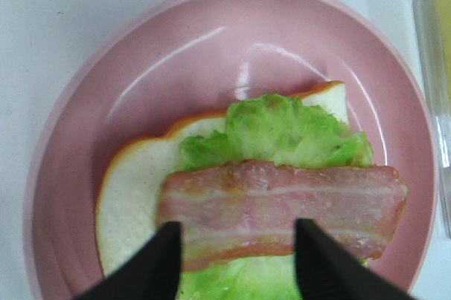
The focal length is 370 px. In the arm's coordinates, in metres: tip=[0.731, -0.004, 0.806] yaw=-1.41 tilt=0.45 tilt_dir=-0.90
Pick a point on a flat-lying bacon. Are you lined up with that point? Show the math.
Flat-lying bacon: at (283, 203)
Going straight down, the gripper lands at: (202, 214)
Gap right in the image ≈ 0.038 m
Gap up in the image ≈ 0.001 m
Image right, in the arm's axes = (cos(yaw), sin(yaw)) = (cos(-1.41), sin(-1.41)) = (0.160, -0.987)
Image up, in the arm's axes = (-sin(yaw), cos(yaw)) = (0.987, 0.160)
Move = gap right × image right + gap up × image up = 0.038 × (0.160, -0.987) + 0.001 × (0.987, 0.160) = (0.007, -0.037) m
Goal = tip + move = (0.731, -0.004) + (0.007, -0.037) = (0.738, -0.041) m
Distance to move = √(0.007² + (-0.037)²) = 0.038 m
Lined up (within 0.02 m)? 0.038 ≥ 0.02, so no
